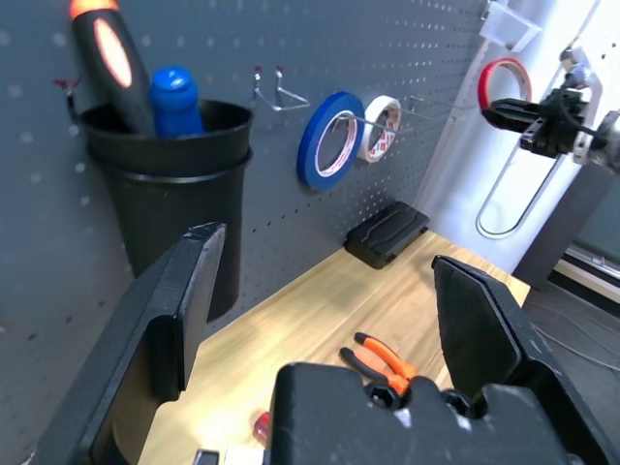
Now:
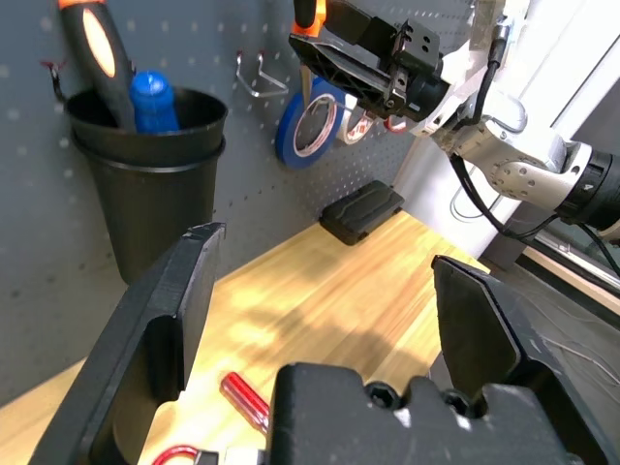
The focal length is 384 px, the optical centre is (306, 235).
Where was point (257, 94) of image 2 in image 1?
[278, 108]
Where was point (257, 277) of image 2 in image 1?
[284, 308]
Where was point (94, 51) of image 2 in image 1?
[108, 62]
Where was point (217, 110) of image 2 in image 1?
[241, 118]
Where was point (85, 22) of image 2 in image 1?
[98, 31]
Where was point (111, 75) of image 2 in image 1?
[127, 85]
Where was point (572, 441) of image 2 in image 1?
on the gripper
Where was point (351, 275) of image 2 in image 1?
[383, 300]
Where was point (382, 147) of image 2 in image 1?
[402, 167]
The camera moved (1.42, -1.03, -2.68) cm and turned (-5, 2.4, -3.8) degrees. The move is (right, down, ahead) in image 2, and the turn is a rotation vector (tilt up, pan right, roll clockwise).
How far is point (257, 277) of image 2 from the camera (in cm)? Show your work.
Same point in image 1: (284, 308)
Lens distortion: small
Without the rotation = (284, 308) rotated by (5, -2.4, 3.8) degrees = (265, 272)
Disparity in x = 265 - 257 = 8 px, too small to triangulate
Estimated depth ≈ 56.8 cm
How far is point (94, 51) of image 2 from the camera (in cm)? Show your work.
Same point in image 1: (108, 62)
Lens distortion: small
Without the rotation = (108, 62) rotated by (5, -2.4, 3.8) degrees = (91, 1)
Disparity in y = 1 - 51 = -50 px
Pixels from centre = 1 - 235 = -234 px
Depth = (focal length * move down - pixels from centre * move ahead) / disparity = (384 * (-1.03) - (-234) * (-2.68)) / (-50) = (-395.52 - 627.12) / (-50) = -1022.64 / (-50) = 20.5 cm
